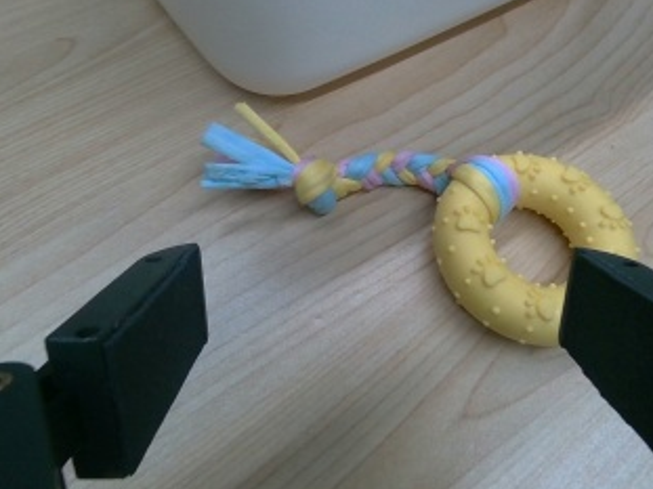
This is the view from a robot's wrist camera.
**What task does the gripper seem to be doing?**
picking up a pet toy

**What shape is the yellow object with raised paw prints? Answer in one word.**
ring

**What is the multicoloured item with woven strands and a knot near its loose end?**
a braided fabric rope

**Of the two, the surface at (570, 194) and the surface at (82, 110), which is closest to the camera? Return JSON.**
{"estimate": "surface at (570, 194)"}

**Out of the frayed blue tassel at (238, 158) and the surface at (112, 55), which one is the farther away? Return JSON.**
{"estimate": "surface at (112, 55)"}

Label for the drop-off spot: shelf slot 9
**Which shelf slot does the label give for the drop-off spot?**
slot 9

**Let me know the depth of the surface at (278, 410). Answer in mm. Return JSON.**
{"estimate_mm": 139}

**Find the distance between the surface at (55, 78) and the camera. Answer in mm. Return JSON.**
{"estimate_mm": 195}

